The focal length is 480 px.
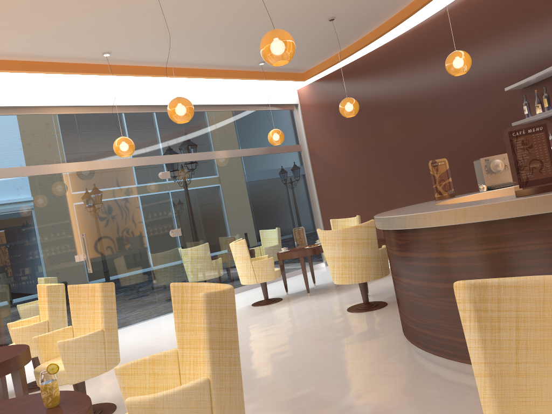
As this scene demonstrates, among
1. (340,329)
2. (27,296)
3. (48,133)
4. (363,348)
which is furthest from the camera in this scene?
(48,133)

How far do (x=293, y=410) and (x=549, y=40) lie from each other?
5001 mm

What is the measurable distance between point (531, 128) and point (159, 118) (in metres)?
6.56

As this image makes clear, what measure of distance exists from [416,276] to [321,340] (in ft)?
5.04

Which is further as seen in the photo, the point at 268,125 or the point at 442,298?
the point at 268,125

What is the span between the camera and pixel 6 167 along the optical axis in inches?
264

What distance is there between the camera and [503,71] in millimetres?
6266

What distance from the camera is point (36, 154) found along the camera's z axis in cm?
697

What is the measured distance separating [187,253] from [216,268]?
25.3 inches

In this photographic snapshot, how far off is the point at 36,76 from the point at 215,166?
3229 millimetres

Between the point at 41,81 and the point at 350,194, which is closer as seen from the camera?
the point at 41,81

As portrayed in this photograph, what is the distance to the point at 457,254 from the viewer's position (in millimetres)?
3021

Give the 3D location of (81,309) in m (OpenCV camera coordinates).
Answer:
(-1.67, 0.88, 4.10)

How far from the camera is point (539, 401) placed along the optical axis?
1.15 meters

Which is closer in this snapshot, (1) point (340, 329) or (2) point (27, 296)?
(1) point (340, 329)

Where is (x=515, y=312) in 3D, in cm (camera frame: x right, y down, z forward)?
(59, 26, 118)

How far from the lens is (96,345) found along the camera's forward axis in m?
3.55

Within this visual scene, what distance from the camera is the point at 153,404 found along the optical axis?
1.84 meters

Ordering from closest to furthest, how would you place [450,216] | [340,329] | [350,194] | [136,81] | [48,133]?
[450,216] → [340,329] → [48,133] → [136,81] → [350,194]

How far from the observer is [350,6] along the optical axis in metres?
6.86

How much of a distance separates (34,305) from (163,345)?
228cm

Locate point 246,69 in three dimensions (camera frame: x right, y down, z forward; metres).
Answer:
(-0.54, -2.53, 8.80)

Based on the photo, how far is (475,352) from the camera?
117 cm
